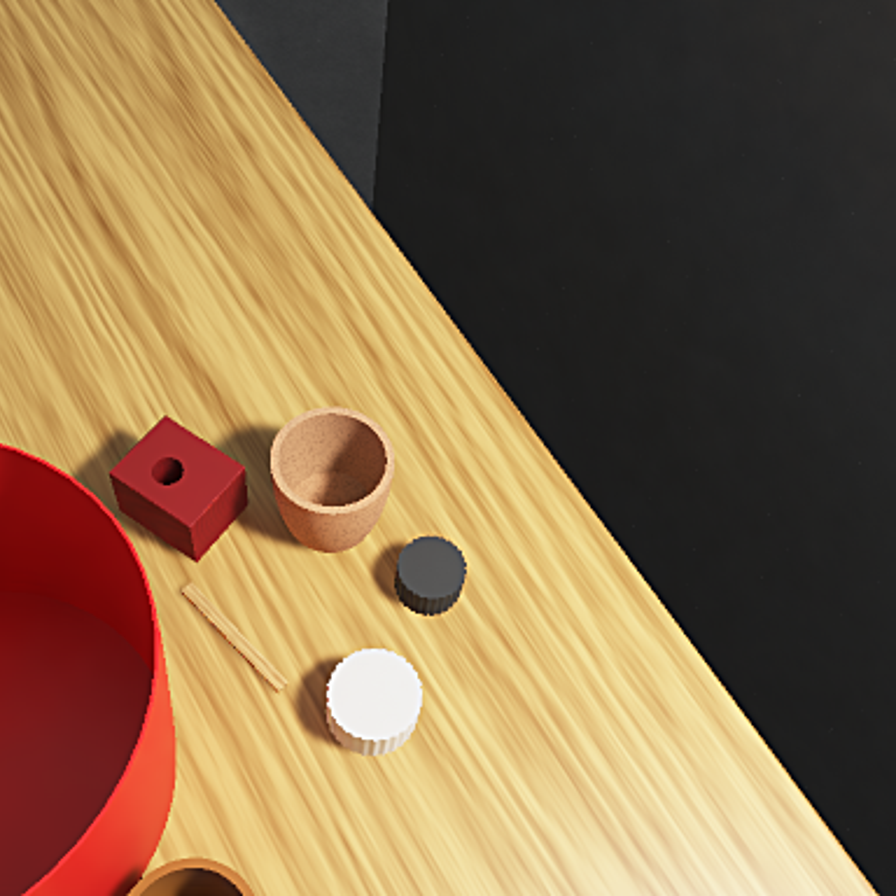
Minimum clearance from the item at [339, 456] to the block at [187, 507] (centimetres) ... 1.7 centimetres
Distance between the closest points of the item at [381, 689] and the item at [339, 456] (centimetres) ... 7.4 centimetres
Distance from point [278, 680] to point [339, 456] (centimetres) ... 15.3 centimetres
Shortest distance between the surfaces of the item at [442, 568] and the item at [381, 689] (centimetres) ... 4.2 centimetres
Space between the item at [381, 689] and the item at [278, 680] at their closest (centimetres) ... 2.6 centimetres
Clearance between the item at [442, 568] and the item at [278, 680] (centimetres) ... 8.9 centimetres
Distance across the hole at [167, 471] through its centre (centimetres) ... 2.0 centimetres
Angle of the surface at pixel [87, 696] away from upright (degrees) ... 90°
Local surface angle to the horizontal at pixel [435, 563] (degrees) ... 0°
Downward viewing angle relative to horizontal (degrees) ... 58°
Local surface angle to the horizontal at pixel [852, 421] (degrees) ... 90°
